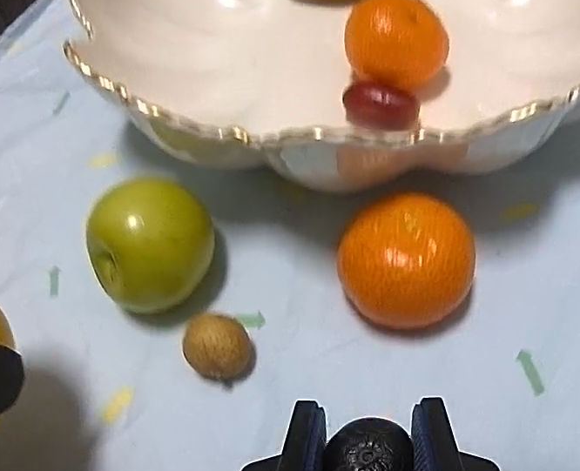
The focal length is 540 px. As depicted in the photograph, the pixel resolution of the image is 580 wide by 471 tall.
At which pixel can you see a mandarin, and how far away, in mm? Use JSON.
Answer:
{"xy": [396, 39], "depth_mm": 214}

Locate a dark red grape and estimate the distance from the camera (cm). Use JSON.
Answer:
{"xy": [380, 103], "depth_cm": 21.6}

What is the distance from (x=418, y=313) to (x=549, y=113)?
0.074 metres

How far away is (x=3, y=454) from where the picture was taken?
0.567 feet

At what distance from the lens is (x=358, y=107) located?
22.0 centimetres

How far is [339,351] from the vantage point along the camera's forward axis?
0.178m

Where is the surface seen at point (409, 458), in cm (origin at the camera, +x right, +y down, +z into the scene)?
(2.6, 5.0, 11.0)

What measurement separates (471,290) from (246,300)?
8.2 centimetres

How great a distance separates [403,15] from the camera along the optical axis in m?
0.215

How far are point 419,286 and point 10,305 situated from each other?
0.564ft

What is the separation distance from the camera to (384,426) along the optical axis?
11.4 centimetres

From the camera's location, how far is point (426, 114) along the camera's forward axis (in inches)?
8.96

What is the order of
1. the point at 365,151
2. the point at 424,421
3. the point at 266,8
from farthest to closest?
the point at 266,8
the point at 365,151
the point at 424,421

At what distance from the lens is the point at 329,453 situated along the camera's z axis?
113 millimetres

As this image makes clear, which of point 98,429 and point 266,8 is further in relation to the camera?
point 266,8

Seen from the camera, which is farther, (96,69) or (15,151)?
(15,151)

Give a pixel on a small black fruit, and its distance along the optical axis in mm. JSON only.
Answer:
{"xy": [367, 463], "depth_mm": 108}

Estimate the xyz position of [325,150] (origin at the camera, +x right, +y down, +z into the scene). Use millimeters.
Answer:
(10, -25, 153)

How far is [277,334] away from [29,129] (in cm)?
19.8

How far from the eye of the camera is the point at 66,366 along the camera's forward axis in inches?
7.52
